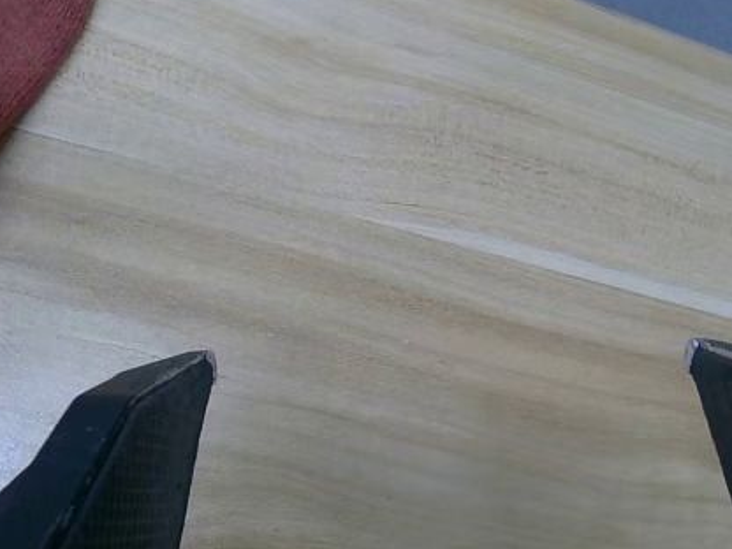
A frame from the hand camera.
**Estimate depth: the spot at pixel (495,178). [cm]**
19.0 cm

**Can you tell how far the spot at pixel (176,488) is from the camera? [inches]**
3.5 in

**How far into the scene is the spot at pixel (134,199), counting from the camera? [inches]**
6.4 in

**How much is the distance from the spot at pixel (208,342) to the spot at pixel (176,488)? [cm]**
6.9 cm

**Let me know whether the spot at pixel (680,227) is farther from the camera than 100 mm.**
yes

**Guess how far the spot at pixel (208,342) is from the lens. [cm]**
15.6 cm

